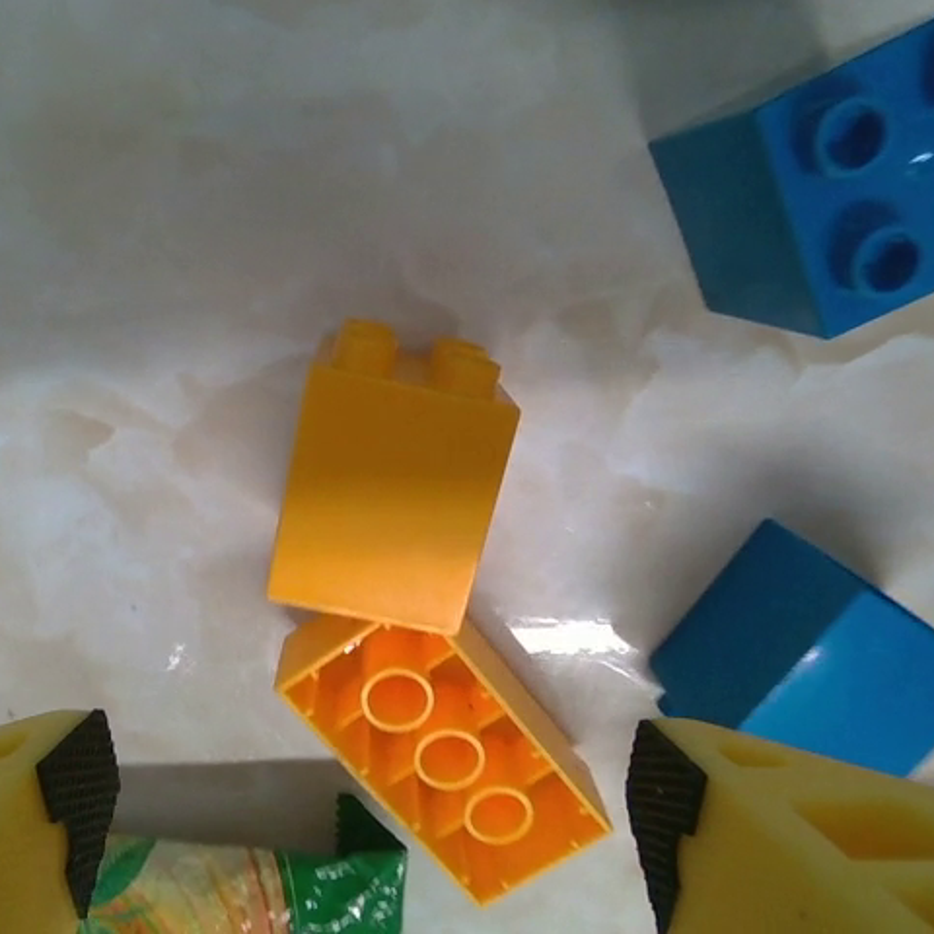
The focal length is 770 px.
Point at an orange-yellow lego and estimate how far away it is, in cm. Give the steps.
Location: (403, 442)
Edges: (293, 455), (495, 498)
Size in the image = sqrt((495 - 293)^2 + (498 - 455)^2) = 207 px
Physical size ≈ 3.1 cm
Distance from the camera = focal length * physical size / size in the image = 770 * 3.1 / 207 = 11.5 cm
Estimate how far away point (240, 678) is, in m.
0.16
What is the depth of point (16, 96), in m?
0.13
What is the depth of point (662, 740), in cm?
8.5
